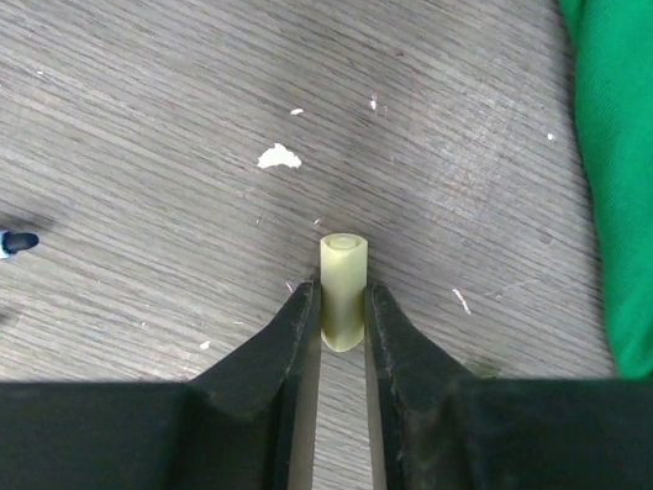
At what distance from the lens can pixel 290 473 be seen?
8.1cm

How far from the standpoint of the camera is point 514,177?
13.3cm

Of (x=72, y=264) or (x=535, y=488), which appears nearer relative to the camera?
(x=535, y=488)

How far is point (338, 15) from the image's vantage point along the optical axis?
11.9 cm

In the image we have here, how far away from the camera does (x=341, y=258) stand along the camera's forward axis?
0.452 feet

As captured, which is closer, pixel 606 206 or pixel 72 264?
pixel 606 206

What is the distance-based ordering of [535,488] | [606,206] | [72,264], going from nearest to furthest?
1. [535,488]
2. [606,206]
3. [72,264]

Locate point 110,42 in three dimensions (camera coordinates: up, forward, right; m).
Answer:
(0.047, 0.124, -0.050)

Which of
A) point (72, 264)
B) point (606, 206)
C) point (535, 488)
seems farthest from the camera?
point (72, 264)

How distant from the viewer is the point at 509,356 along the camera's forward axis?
158mm

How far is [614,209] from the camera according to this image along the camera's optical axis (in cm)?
12.2

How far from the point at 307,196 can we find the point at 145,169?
42 mm

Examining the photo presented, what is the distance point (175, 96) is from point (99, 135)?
22 millimetres

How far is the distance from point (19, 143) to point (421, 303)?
0.372 ft

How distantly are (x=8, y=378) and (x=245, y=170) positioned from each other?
0.10 metres

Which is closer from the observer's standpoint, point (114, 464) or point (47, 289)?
point (114, 464)

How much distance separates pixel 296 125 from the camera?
0.13 metres

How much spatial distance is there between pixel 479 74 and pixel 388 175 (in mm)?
33

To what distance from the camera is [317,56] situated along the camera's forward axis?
0.404 feet

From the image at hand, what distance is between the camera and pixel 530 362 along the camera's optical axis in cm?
15.8

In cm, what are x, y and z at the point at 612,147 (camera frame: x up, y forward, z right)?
(2.2, 11.6, 6.4)

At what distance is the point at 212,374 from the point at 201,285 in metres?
0.07

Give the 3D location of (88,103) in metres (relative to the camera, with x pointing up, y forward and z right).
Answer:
(0.035, 0.131, -0.058)
